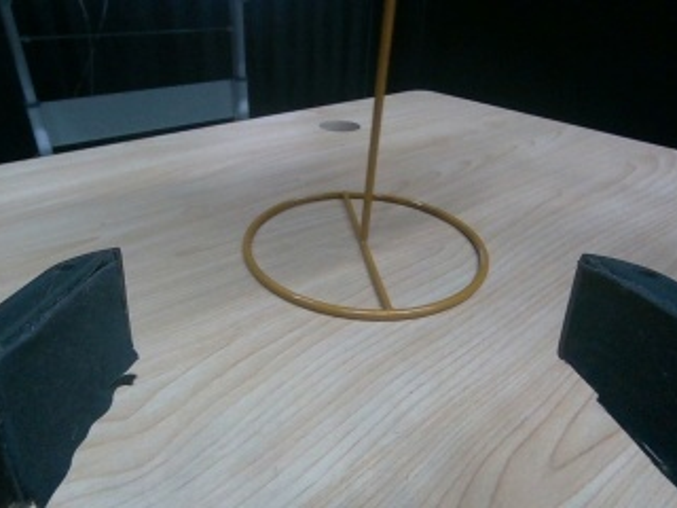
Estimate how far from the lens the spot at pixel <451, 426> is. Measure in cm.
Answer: Around 19.1 cm
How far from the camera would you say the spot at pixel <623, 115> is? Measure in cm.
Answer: Around 125.8 cm
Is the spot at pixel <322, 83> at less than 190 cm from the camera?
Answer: No
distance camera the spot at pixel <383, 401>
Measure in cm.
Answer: Around 20.0 cm
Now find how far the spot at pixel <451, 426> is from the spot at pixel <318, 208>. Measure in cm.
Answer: Around 20.9 cm
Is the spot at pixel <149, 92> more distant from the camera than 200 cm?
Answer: No
